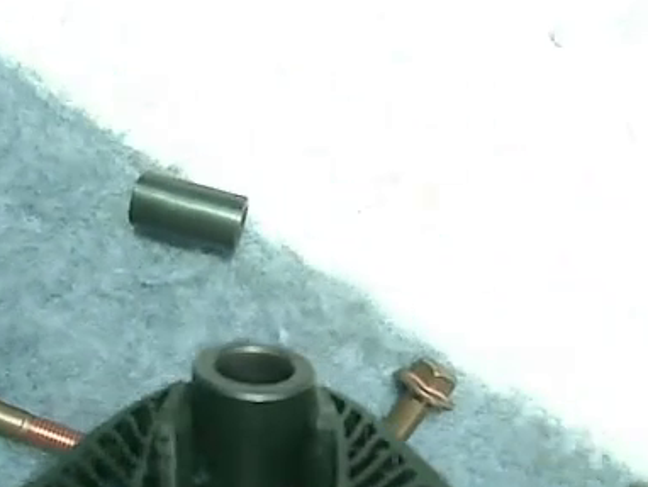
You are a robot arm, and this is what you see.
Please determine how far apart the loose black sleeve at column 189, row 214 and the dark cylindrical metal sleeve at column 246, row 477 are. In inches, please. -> 5 in
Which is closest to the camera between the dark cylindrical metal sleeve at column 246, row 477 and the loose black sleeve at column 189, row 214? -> the dark cylindrical metal sleeve
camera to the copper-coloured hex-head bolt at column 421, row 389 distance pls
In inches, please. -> 10 in
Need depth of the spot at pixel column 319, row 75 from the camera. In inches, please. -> 10 in
